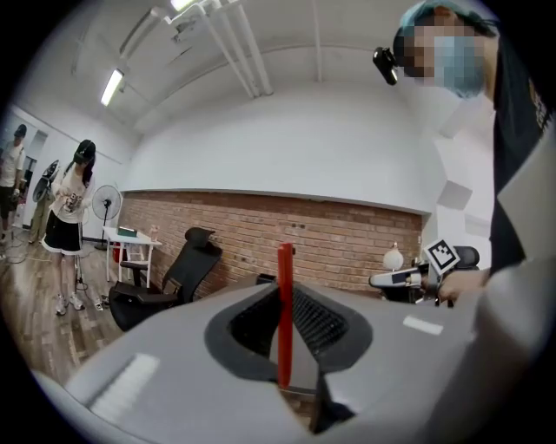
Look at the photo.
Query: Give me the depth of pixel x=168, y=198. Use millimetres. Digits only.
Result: 1474
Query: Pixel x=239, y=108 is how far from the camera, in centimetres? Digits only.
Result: 130.9
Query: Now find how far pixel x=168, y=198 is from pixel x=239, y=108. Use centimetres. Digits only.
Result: 152.4
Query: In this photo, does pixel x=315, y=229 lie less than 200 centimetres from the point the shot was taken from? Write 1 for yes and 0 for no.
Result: 1
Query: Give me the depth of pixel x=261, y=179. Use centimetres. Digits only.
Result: 103.8
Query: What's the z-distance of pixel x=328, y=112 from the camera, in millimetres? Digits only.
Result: 1024
